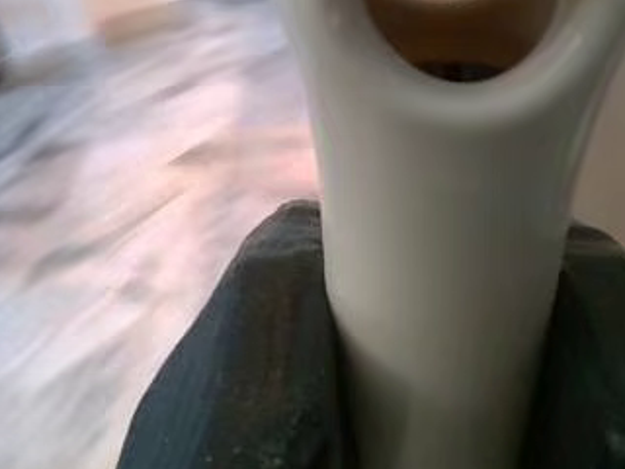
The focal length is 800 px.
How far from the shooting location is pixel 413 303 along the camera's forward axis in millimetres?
63

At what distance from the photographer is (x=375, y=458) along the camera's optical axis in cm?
7.5

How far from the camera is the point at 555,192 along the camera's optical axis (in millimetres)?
60

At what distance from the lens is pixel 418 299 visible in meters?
0.063

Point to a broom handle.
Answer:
(446, 202)

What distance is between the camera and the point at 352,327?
0.220 feet

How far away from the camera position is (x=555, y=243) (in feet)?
0.209

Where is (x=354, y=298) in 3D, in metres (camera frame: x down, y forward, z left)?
(0.005, 0.065, -0.003)

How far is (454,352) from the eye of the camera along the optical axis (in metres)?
0.066

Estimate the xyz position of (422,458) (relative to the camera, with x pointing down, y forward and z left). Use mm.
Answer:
(20, 74, -10)

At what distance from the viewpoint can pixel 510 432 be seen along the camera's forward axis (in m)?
0.075
